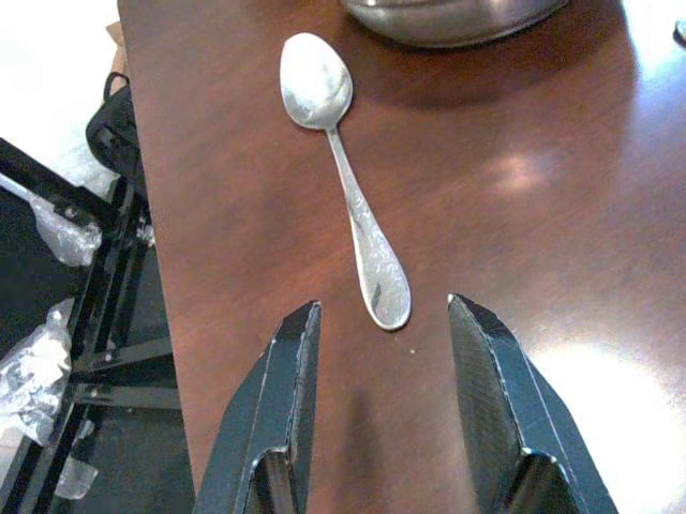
How far away does the spoon @ (346,178) sit from the point where this was shot?
0.192 m
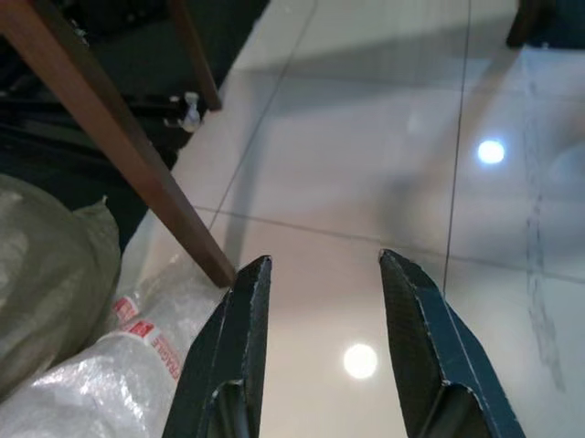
How far away does the table leg @ (119,141) sit from the point where this was shot?
0.422 m
